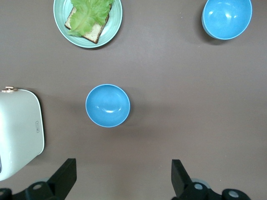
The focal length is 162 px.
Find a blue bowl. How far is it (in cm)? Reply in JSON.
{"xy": [107, 105], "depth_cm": 53.5}
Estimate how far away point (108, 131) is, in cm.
56.2
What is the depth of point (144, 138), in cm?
56.7
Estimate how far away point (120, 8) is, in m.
0.47
